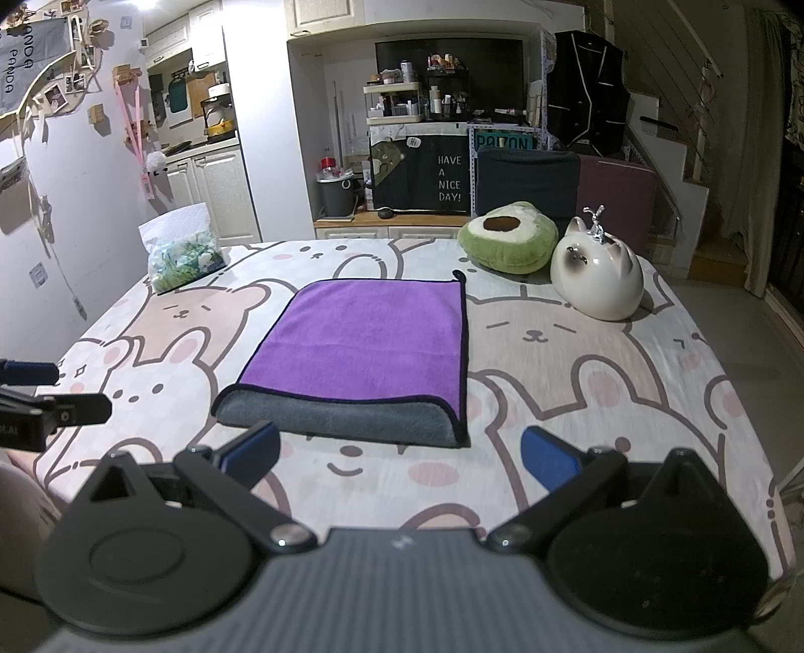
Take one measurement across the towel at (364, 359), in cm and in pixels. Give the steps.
Actual span ≈ 29.6 cm
Edges: (247, 361), (468, 359)
Span in pixels = √((468 − 247)² + (361 − 359)²) = 221 px
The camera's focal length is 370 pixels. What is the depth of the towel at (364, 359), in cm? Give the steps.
Depth = focal length × actual span / span in pixels = 370 × 29.6 / 221 = 49.6 cm
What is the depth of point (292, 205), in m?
2.271
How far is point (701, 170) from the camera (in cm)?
157.5
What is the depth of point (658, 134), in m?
1.517
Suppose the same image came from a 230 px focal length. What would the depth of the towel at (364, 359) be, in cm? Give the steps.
Depth = focal length × actual span / span in pixels = 230 × 29.6 / 221 = 30.8 cm
